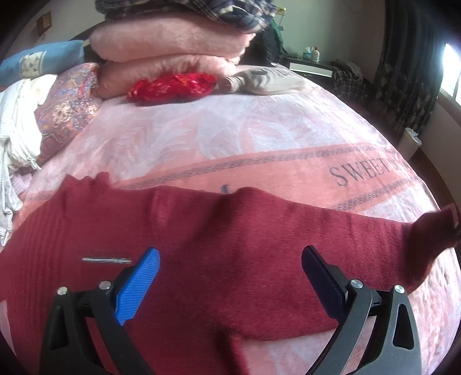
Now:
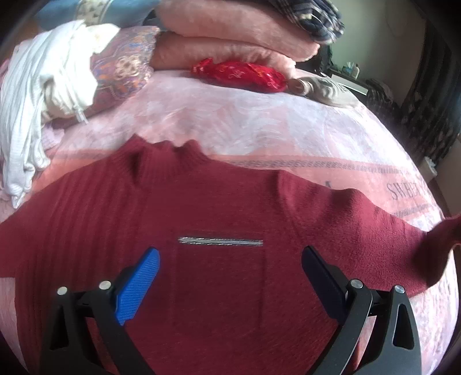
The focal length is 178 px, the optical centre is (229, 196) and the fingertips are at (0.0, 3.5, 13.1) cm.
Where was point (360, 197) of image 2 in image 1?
[253, 197]
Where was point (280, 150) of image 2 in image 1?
[178, 162]
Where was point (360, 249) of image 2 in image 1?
[243, 265]
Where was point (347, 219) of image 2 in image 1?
[223, 229]
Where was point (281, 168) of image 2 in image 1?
[172, 181]
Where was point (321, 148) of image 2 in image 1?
[229, 147]
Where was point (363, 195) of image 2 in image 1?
[262, 194]
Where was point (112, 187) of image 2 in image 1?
[53, 221]
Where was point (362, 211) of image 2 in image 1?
[255, 214]
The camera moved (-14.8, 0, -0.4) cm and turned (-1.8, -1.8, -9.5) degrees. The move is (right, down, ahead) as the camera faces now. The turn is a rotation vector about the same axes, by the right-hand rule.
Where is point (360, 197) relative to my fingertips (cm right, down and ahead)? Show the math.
Match in image 1: (253, 197)
Lens distortion: too large to triangulate
Depth by eye ≈ 19.6 cm
Right of the camera ≈ 17.9 cm
Down from the camera ≈ 0.1 cm
From the fingertips = (right, down, depth) - fingertips = (17.9, 0.1, 19.6) - (0.0, 3.5, 13.1) = (17.9, -3.4, 6.5) cm
If I closed now, would that point be between the fingertips? no
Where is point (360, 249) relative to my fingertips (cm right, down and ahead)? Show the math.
Match in image 1: (243, 265)
Lens distortion: too large to triangulate
Depth by eye ≈ 16.1 cm
Right of the camera ≈ 15.5 cm
Down from the camera ≈ 6.3 cm
From the fingertips = (right, down, depth) - fingertips = (15.5, 6.3, 16.1) - (0.0, 3.5, 13.1) = (15.5, 2.8, 3.0) cm
If I closed now, would that point be between the fingertips? no
